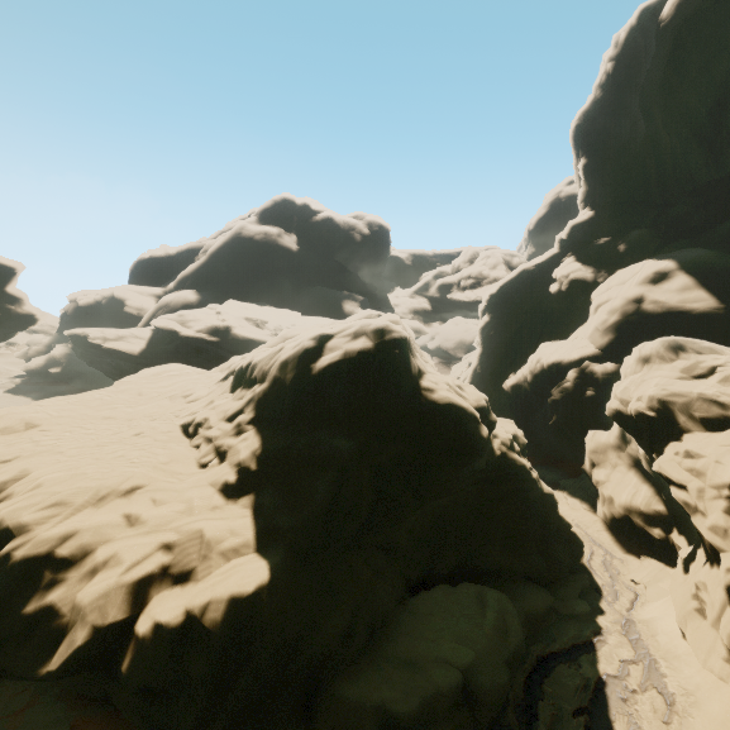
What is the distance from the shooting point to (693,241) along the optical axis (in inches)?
1251

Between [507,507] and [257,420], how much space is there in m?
11.3

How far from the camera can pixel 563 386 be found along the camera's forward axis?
30.5 metres

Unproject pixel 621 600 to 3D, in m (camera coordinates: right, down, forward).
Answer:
(11.54, 10.52, 18.11)

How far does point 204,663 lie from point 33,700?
5.05 metres

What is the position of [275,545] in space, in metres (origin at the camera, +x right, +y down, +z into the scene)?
(-2.18, 4.40, 10.13)

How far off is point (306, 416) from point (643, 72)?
148ft

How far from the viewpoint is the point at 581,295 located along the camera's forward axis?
120ft

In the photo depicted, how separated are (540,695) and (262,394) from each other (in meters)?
12.6

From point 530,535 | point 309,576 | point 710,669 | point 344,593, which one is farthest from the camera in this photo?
point 530,535

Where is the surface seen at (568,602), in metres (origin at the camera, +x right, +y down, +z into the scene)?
(8.47, 9.83, 16.83)

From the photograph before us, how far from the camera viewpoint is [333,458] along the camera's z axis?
11.3 metres

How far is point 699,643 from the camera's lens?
13071 millimetres

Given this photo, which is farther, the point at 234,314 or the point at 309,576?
the point at 234,314

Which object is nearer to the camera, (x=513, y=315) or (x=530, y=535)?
(x=530, y=535)

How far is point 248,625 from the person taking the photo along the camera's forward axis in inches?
346

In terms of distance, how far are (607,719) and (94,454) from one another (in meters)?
17.1

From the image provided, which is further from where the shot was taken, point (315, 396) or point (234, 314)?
point (234, 314)

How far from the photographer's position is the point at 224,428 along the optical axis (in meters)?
13.9

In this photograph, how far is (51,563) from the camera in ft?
31.2

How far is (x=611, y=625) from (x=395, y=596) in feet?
31.5

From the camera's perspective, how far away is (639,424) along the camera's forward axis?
18624 mm

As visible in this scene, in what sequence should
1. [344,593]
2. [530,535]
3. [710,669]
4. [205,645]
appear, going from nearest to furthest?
[205,645]
[344,593]
[710,669]
[530,535]
